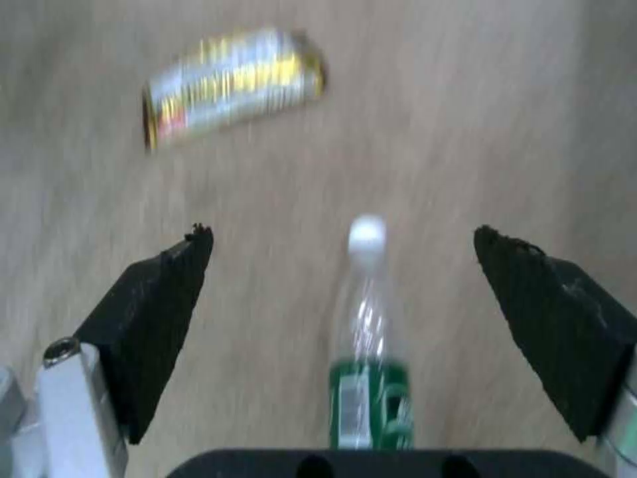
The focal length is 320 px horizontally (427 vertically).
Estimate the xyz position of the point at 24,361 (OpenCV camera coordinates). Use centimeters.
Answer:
(-27.4, 8.3, 29.7)

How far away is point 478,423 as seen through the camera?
0.259 m

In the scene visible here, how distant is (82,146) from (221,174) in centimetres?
16.3

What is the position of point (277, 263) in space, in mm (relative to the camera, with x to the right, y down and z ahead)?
(-41, 16, 304)

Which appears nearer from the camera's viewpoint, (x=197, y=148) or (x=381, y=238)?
(x=381, y=238)

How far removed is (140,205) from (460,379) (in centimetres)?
32.7

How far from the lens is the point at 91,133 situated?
0.356 meters

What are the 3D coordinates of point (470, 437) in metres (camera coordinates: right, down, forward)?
(0.120, 0.117, 0.258)

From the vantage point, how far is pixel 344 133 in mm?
335

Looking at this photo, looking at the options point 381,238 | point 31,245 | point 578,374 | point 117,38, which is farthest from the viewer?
point 117,38

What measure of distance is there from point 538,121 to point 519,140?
27mm

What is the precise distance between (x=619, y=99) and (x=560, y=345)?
0.358m

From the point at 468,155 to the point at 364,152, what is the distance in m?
0.103

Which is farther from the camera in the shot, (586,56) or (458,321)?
(586,56)

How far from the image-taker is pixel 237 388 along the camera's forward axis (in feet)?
0.913

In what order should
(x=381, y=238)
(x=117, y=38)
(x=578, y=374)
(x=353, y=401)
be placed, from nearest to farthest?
(x=578, y=374), (x=353, y=401), (x=381, y=238), (x=117, y=38)

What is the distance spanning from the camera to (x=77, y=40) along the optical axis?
0.391 metres

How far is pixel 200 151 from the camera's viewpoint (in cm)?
34.1

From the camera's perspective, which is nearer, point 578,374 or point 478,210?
point 578,374

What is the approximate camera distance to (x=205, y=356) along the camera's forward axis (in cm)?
28.7

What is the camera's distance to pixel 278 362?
11.08 inches

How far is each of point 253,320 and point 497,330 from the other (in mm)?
213

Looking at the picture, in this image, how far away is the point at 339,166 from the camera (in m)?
0.326
